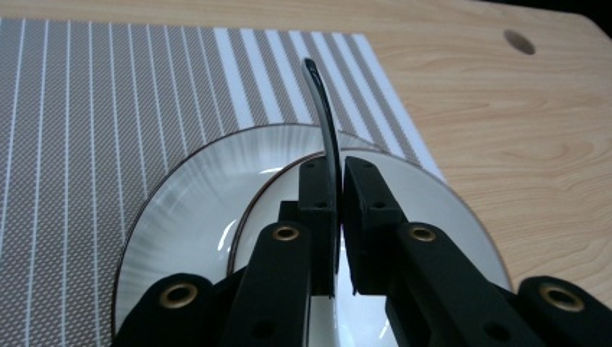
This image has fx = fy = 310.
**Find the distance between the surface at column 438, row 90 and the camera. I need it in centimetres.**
31 cm.

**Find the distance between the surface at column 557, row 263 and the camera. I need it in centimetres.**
24 cm.

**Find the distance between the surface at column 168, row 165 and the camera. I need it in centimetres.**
19 cm.

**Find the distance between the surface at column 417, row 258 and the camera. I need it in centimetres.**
6 cm.

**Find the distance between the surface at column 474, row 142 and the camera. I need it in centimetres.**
28 cm.

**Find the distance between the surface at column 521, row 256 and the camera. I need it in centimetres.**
23 cm.

